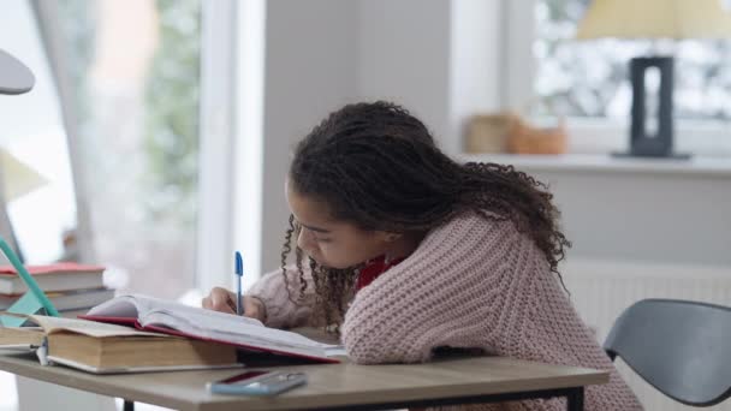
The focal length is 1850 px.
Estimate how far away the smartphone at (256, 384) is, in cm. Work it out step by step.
Edge pixels: (207, 384), (305, 384)
Actual span across the view ≈ 13.7 cm
Span in the image = 305 − 207 = 98 px
Distance = focal length × actual span / span in the image = 1850 × 13.7 / 98 = 258.6 cm
